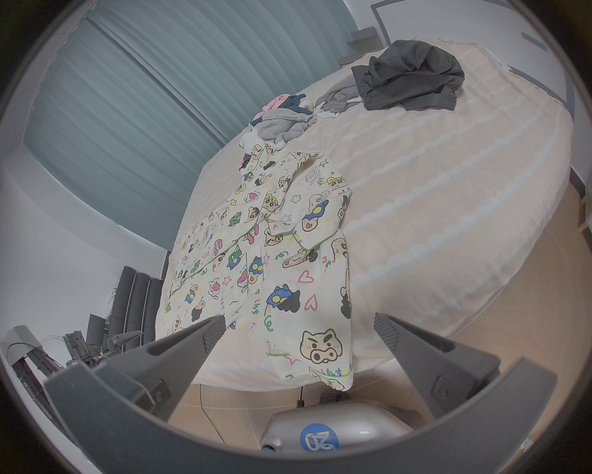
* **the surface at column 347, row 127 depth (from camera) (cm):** 36.8
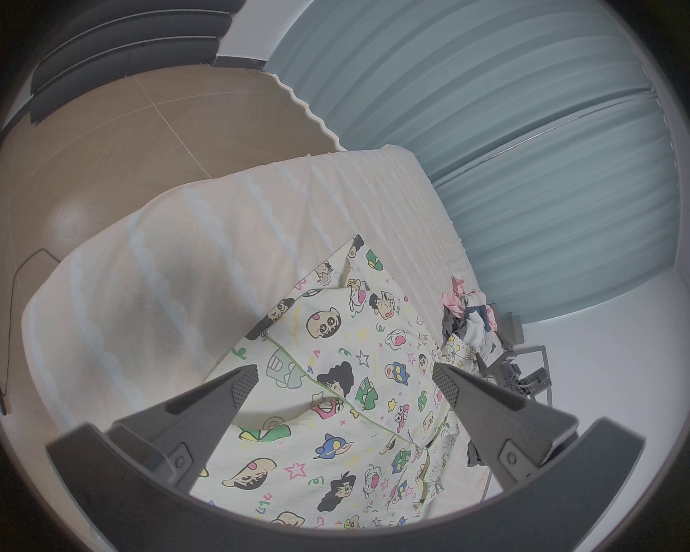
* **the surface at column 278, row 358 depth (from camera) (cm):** 17.3
